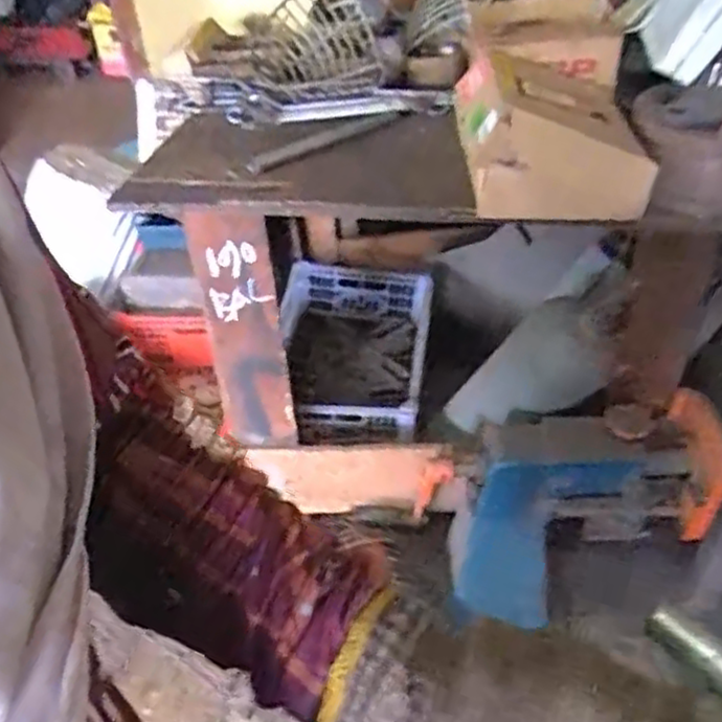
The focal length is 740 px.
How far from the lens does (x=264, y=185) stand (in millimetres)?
1025

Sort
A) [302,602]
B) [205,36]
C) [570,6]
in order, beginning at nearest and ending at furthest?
[302,602] < [570,6] < [205,36]

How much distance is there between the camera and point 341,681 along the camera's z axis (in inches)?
11.95

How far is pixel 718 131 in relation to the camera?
95.5 cm

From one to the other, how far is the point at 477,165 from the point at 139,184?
0.473 metres

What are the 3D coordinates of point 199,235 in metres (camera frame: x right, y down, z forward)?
(-0.228, -0.176, 1.047)

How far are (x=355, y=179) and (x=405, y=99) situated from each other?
28.3cm

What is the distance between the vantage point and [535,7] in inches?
52.47

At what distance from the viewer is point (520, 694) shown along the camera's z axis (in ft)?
0.938

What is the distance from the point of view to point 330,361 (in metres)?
1.703

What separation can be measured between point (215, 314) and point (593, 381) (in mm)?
630

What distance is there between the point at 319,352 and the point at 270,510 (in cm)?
136.4

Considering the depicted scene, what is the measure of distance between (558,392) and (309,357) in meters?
0.631

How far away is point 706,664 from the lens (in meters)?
0.367

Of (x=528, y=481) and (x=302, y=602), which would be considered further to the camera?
(x=528, y=481)

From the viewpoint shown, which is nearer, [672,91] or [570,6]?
[672,91]

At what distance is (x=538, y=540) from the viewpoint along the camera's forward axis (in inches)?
47.92

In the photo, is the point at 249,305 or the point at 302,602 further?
the point at 249,305

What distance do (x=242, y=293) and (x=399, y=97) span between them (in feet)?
1.448

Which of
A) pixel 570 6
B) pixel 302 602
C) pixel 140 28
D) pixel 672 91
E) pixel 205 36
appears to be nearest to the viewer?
pixel 302 602

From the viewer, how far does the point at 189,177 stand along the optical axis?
3.535ft

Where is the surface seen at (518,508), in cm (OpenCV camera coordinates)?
(25.5, 23.8, 120.3)

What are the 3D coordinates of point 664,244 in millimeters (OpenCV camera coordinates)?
(454, -174, 1109)
